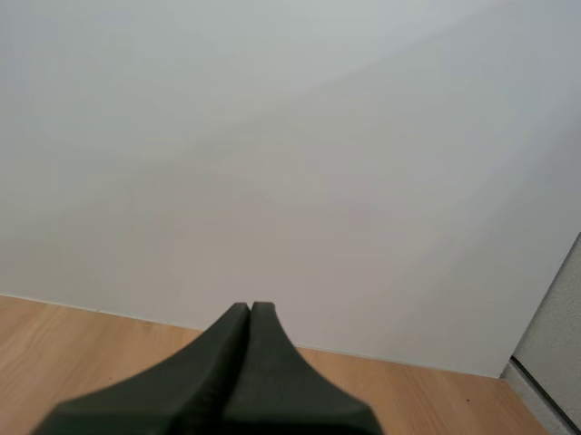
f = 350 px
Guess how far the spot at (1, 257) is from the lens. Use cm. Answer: The spot at (1, 257) sits about 44.0 centimeters away.
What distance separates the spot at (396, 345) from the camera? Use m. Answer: 0.510 meters or so.
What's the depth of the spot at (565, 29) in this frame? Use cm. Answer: Looks like 37.9 centimeters.
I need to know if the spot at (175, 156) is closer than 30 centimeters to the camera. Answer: no
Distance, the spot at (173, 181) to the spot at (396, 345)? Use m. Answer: Roughly 0.381 meters in a straight line.
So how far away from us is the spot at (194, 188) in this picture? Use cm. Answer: Depth: 41.6 centimeters.
